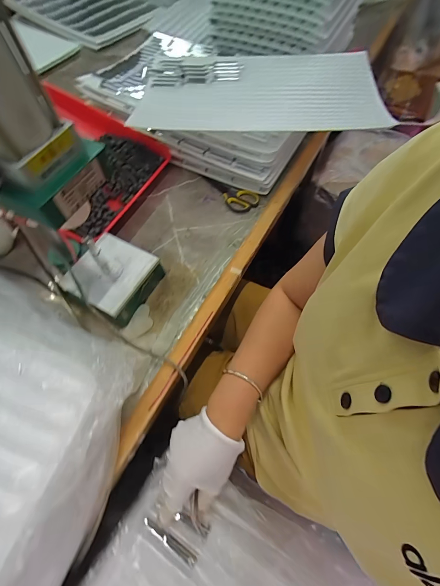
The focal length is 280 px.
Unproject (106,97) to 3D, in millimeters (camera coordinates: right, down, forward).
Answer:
(-257, -447, 639)

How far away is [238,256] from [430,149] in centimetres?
34.1

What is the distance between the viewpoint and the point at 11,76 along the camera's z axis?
214mm

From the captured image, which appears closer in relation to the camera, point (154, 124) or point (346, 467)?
point (346, 467)

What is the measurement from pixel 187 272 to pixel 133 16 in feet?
3.82

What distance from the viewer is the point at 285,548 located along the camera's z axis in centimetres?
37.1

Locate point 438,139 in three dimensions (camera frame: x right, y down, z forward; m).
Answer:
(0.157, -0.110, 0.201)

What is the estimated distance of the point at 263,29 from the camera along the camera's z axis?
722 mm

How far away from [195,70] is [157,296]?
54.4 cm

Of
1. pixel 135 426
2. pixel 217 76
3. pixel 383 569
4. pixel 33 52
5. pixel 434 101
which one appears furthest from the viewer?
pixel 434 101

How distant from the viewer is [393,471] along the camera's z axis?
18.8cm

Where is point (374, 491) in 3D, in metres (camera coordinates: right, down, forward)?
(0.111, 0.144, 0.203)

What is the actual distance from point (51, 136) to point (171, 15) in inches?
49.45

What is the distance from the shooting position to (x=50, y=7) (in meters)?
1.02

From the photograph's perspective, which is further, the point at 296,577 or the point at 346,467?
the point at 296,577

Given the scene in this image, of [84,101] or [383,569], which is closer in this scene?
[383,569]

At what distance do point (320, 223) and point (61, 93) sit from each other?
928mm

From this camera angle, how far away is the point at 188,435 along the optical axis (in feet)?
1.15

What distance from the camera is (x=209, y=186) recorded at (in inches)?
25.10

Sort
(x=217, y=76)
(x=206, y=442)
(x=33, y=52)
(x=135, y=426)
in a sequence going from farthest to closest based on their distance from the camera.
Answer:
(x=33, y=52), (x=217, y=76), (x=135, y=426), (x=206, y=442)

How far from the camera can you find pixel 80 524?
300mm

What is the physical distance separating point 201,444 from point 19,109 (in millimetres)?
379

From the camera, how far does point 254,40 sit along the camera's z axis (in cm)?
74.8
